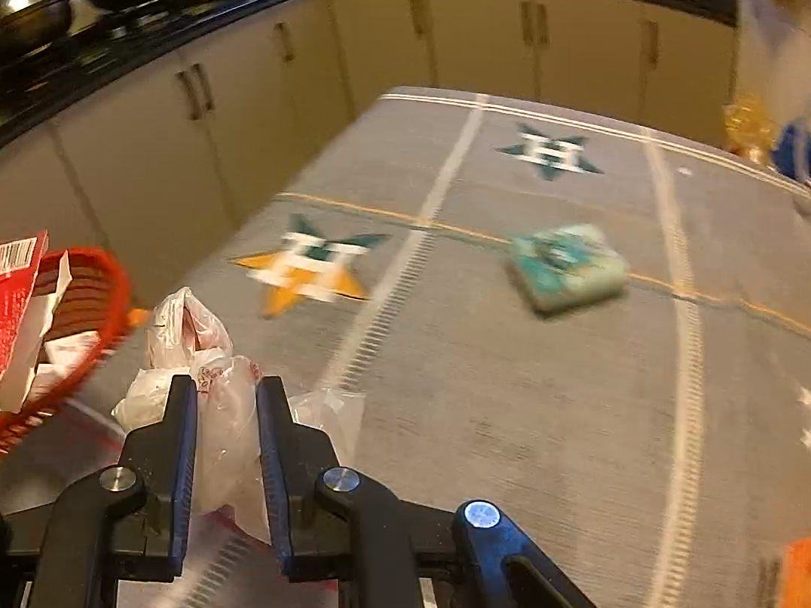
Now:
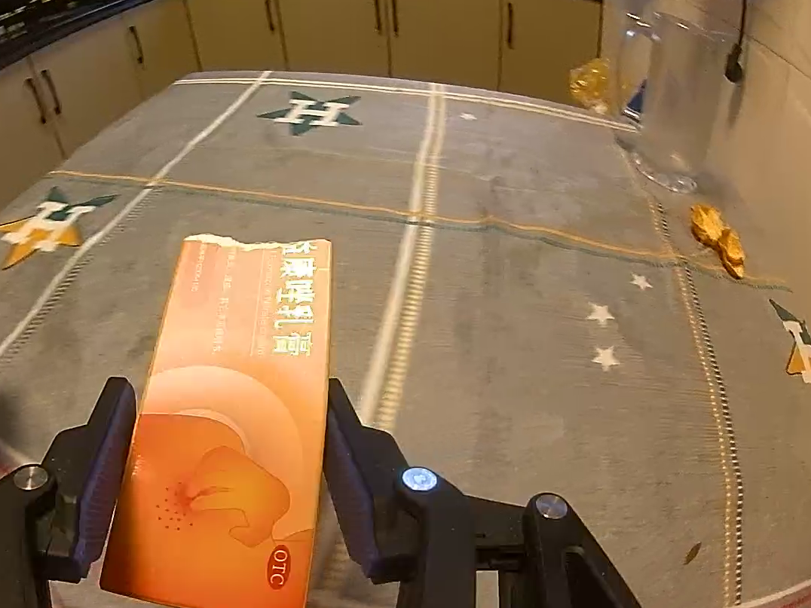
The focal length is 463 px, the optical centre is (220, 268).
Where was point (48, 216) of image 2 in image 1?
[304, 253]
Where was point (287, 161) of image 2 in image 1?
[549, 211]
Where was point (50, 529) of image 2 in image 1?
on the gripper
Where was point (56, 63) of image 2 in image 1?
[207, 57]
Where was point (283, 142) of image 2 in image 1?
[537, 187]
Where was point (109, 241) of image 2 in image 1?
[405, 296]
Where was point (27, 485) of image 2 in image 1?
on the gripper
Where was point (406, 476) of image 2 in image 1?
on the gripper
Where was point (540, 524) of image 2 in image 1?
on the gripper
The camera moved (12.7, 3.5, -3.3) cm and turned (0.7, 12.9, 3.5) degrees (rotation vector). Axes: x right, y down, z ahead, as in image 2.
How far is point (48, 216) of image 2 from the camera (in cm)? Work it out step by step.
In image 1: (304, 253)
Lens distortion: too large to triangulate
Estimated depth: about 36.4 cm
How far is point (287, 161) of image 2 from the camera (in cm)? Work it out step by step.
In image 1: (549, 211)
Lens distortion: too large to triangulate
Estimated depth: about 36.8 cm
